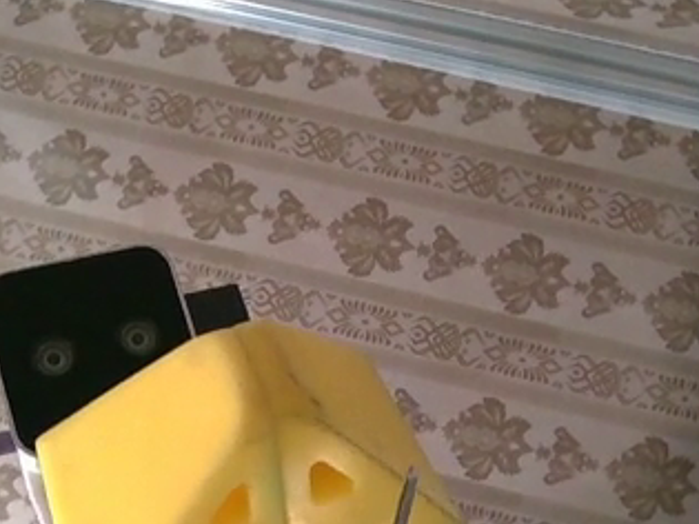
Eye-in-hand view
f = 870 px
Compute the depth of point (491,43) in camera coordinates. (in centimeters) Estimated at 75.1 centimeters.
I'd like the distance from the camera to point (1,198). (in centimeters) Depth: 76.7 centimeters.
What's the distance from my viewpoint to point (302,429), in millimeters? It's 93 millimeters away.
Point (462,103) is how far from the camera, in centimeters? That's 76.9 centimeters.
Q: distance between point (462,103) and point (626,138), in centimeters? They're about 14.3 centimeters apart.
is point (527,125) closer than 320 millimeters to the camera No.
